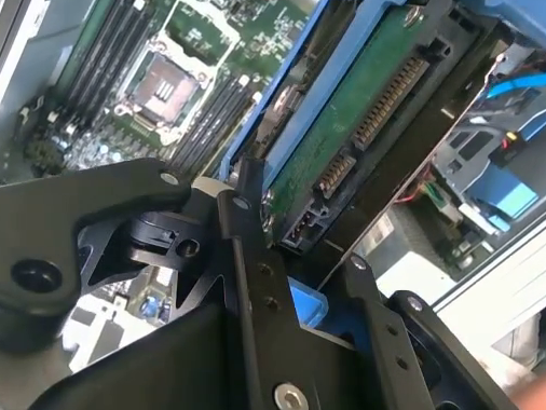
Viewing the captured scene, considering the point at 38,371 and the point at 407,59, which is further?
the point at 407,59

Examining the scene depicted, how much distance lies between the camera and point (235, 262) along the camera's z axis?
90 mm

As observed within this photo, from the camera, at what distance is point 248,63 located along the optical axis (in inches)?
17.15

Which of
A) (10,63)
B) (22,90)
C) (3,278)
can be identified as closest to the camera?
(3,278)

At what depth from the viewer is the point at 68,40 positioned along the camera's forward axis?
1.319 feet

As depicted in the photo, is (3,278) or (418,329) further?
(418,329)

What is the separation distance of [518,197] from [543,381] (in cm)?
76.6

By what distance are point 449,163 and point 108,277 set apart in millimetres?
357

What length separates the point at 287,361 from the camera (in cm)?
7.2

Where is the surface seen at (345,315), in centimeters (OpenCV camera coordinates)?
(1.8, 2.8, 10.8)

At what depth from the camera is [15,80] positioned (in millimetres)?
334

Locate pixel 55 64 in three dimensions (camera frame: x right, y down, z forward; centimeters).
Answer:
(-21.2, -13.7, 41.3)

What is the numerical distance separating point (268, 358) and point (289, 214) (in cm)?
6.1

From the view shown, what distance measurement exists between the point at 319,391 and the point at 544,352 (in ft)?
4.062

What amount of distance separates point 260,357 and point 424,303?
6.8 cm

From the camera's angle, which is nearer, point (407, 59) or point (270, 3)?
point (407, 59)

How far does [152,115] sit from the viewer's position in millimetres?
459

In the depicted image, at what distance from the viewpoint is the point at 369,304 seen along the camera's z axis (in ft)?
0.337

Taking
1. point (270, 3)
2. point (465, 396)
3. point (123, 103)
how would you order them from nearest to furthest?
point (465, 396) < point (270, 3) < point (123, 103)

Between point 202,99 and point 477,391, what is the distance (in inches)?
15.96

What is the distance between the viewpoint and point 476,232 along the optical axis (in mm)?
395

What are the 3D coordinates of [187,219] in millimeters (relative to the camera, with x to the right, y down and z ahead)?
(-21, 4, 106)

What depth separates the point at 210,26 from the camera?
0.419 m
